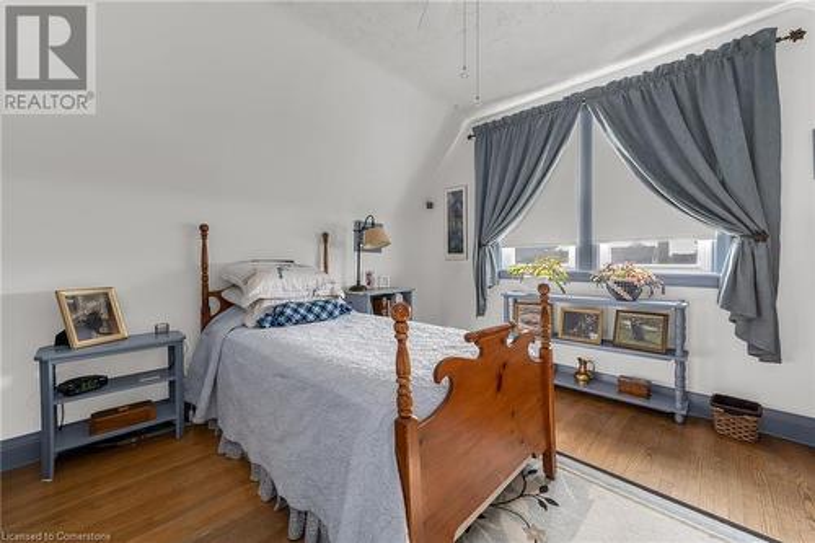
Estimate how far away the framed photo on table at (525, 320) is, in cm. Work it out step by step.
Opposite edges: (535, 301), (535, 335)
True span ~ 32.7 cm
Apparent span = 335 - 301 = 34 px
Focal length ~ 360 px
Distance = focal length * true span / apparent span = 360 * 32.7 / 34 = 346.2 cm
